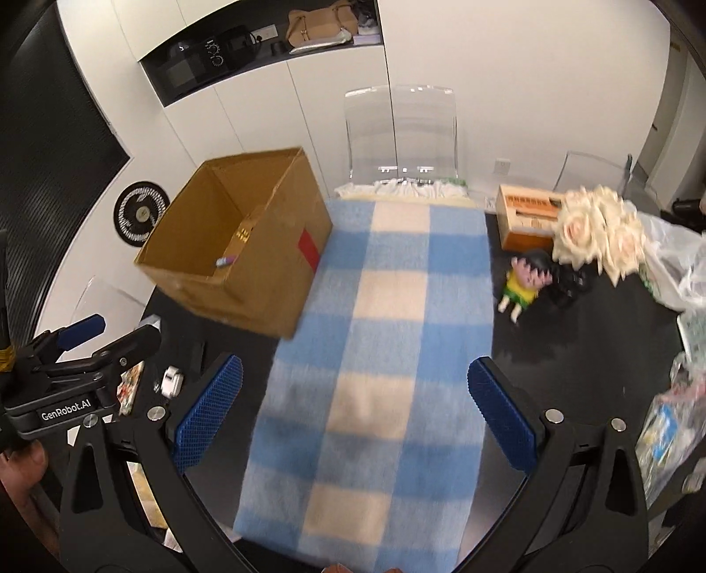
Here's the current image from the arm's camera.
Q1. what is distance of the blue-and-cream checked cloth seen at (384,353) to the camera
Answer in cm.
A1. 45.2cm.

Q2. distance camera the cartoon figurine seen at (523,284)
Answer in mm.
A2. 415mm.

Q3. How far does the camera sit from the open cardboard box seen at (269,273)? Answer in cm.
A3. 39.5cm.

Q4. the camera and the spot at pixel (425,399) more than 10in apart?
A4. Yes.

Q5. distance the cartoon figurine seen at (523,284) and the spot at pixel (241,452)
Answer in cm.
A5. 59.2cm.

